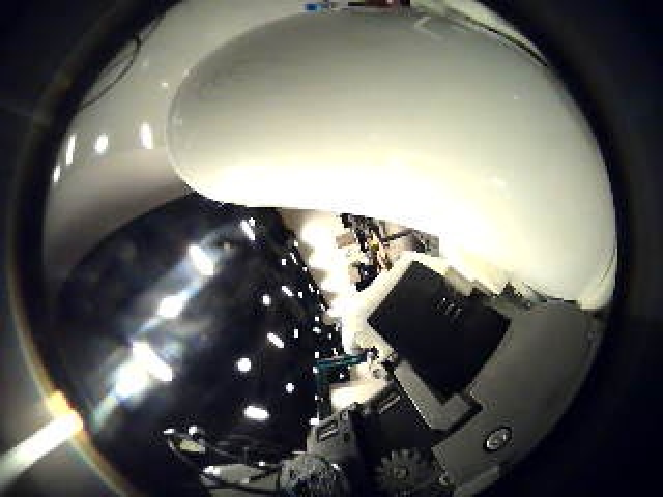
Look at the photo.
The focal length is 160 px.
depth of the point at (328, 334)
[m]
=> ~6.86 metres.
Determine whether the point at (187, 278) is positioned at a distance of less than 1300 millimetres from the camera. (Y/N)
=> N.
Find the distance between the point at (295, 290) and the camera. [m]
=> ~5.41 metres.
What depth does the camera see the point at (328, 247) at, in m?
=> ~6.38 metres.
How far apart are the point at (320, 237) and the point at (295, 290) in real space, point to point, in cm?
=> ~229 centimetres.
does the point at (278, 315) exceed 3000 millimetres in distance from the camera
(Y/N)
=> Y.
